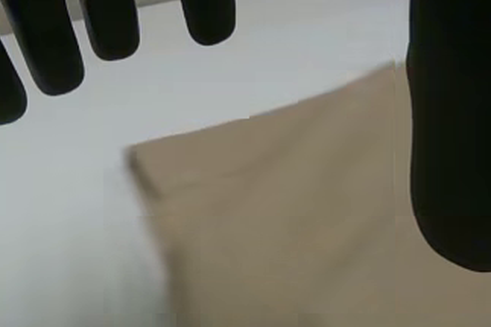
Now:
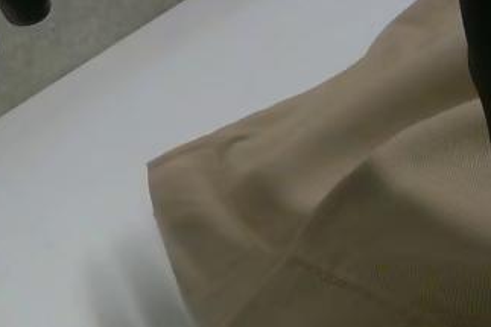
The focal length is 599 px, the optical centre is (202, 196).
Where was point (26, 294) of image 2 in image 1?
[92, 204]
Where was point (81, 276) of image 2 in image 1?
[148, 206]
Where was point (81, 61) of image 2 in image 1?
out of view
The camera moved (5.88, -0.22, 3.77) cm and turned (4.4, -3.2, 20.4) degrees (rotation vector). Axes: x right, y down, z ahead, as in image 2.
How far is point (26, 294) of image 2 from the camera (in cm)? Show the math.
Same point in image 1: (92, 204)
Lens distortion: small
Corrected for the turn = (92, 204) rotated by (-4.4, 3.2, -20.4) degrees = (143, 281)
Shift in x = 143 − 26 = 117 px
Pixels from centre = 143 − 202 = -59 px
Depth = (focal length × move right − pixels from centre × move ahead) ÷ shift = (599 × 5.88 − (-59) × 3.77) ÷ 117 = (3522.12 − (-222.43)) ÷ 117 = 3744.55 ÷ 117 = 32.0 cm
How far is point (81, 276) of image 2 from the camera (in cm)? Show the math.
Same point in image 1: (148, 206)
Lens distortion: small
Corrected for the turn = (148, 206) rotated by (-4.4, 3.2, -20.4) degrees = (196, 263)
Shift in x = 196 − 81 = 115 px
Pixels from centre = 196 − 202 = -6 px
Depth = (focal length × move right − pixels from centre × move ahead) ÷ shift = (599 × 5.88 − (-6) × 3.77) ÷ 115 = (3522.12 − (-22.62)) ÷ 115 = 3544.74 ÷ 115 = 30.8 cm
